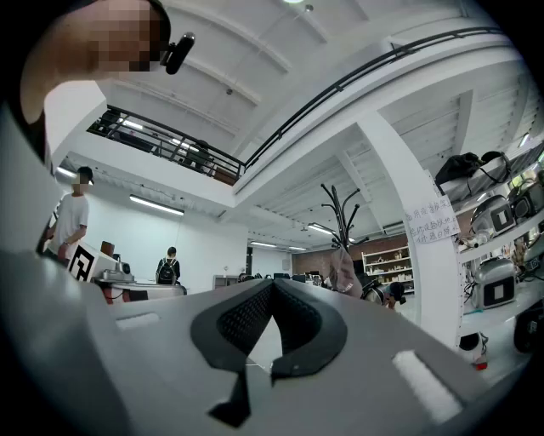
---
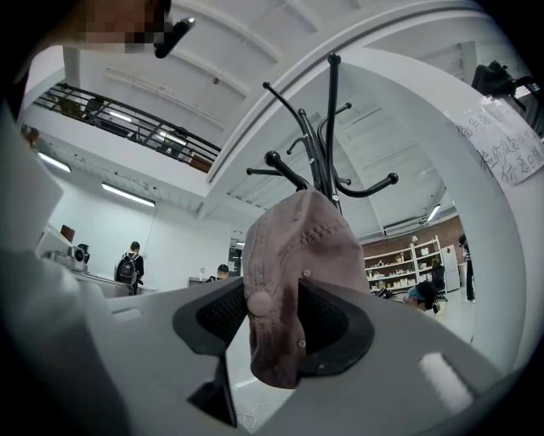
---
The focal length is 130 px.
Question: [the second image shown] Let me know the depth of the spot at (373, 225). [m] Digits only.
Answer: 3.22

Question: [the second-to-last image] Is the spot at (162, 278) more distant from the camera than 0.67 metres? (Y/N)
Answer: Y

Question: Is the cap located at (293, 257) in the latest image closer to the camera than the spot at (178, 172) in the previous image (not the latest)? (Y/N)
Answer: Y

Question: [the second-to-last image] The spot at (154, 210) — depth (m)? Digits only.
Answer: 2.38

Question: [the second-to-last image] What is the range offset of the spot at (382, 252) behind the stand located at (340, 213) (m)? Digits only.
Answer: 2.96

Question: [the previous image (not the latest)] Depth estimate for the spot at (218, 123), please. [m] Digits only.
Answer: 3.68

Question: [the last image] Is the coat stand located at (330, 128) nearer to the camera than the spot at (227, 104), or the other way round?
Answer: coat stand located at (330, 128)

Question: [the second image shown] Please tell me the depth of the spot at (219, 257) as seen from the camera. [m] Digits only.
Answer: 3.00

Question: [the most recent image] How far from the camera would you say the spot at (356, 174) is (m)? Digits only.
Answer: 1.69

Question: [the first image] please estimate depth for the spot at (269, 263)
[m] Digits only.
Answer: 4.85

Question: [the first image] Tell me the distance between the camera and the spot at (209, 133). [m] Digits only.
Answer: 3.79

